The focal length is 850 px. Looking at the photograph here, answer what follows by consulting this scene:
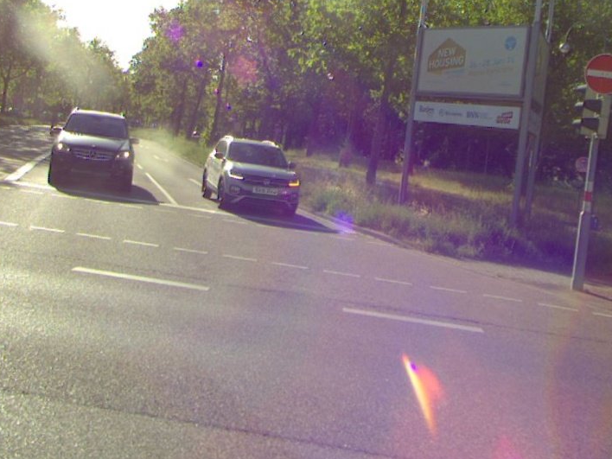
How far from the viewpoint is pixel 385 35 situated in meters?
23.5

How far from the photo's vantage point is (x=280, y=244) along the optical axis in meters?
13.8

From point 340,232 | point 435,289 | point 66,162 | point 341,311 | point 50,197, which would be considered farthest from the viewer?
point 66,162

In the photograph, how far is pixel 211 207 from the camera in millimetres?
18622

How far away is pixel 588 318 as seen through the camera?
10.7 metres

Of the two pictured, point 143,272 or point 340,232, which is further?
point 340,232

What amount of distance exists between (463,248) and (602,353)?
756 cm

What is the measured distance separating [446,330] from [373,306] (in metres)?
1.03

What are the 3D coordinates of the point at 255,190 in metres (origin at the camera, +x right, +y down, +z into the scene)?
(-1.09, -0.80, 17.96)

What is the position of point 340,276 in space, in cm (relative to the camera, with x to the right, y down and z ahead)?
(42, 57, 1120)

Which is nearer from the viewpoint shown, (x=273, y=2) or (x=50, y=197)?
(x=50, y=197)

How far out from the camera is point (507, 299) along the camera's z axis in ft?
37.1

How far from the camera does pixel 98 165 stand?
62.1ft

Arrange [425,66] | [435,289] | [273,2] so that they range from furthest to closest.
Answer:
1. [273,2]
2. [425,66]
3. [435,289]

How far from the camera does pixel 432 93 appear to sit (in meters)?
20.2

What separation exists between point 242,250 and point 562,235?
7.27 meters

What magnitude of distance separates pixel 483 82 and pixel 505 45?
3.03 ft

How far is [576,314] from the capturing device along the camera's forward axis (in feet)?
36.2

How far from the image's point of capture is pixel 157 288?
8.67 meters

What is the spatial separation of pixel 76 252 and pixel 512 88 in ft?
37.7

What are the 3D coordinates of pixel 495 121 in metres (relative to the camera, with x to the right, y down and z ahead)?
(4.15, -2.31, 18.89)

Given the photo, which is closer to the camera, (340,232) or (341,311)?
(341,311)

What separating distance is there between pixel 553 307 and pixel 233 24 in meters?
30.7
